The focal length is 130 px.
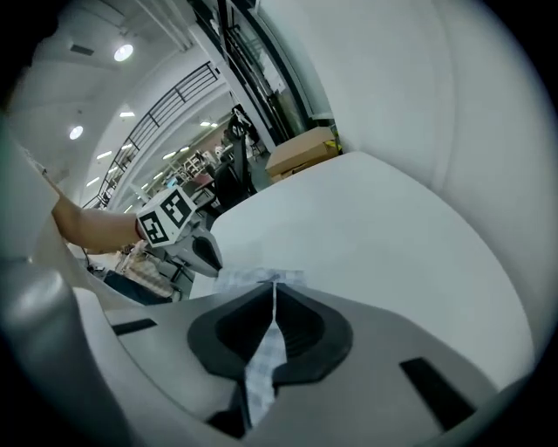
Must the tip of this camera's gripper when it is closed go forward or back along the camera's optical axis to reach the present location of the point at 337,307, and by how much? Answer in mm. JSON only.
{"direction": "back", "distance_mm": 42}

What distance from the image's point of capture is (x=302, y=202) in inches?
13.00

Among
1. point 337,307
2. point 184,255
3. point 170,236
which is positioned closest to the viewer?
point 337,307

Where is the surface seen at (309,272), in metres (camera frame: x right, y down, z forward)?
(0.054, 0.085, 0.200)

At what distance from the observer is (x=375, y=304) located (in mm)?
126

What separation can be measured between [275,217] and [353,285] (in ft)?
0.76

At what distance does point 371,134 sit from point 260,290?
1.528 ft

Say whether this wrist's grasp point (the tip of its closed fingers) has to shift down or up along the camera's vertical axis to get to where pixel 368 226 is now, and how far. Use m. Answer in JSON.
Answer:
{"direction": "up", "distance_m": 0.042}

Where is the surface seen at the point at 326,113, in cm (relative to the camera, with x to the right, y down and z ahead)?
(43.0, -89.1, 89.3)

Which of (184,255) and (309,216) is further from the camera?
(309,216)

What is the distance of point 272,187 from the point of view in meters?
0.47

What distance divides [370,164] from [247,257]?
0.40 m

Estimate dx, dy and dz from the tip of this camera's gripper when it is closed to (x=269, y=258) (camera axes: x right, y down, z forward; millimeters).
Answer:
(-4, 24, 150)

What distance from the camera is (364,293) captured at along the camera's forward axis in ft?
0.46

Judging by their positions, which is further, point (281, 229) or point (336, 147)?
point (336, 147)

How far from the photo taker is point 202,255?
260 millimetres

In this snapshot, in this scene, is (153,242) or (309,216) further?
(309,216)

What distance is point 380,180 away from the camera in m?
0.25

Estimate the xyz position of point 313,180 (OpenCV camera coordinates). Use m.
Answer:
(0.112, -0.117, 0.374)

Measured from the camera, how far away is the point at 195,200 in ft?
8.09

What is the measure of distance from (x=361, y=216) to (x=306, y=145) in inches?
14.50

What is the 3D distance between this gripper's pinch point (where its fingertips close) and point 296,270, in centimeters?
11.9

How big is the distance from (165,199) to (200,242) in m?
0.12

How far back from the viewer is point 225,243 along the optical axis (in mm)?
366

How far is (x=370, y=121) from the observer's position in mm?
270

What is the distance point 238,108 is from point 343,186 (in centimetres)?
393.4

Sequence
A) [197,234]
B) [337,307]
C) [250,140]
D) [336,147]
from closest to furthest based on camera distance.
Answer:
[337,307]
[197,234]
[336,147]
[250,140]
